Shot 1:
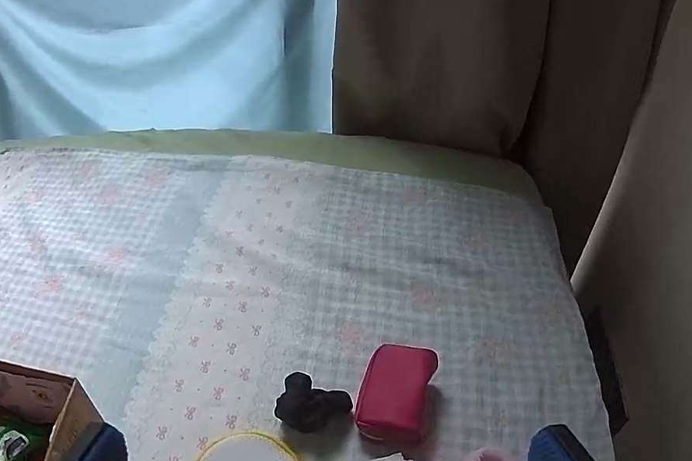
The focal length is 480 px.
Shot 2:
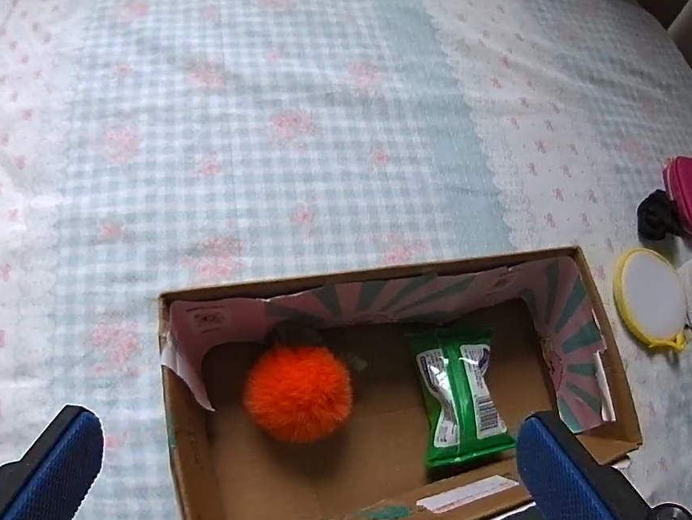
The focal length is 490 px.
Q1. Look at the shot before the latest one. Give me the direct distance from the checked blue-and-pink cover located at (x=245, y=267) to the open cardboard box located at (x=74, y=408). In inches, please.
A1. 12.2

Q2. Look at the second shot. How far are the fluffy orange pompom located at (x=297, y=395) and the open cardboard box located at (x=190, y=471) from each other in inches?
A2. 3.4

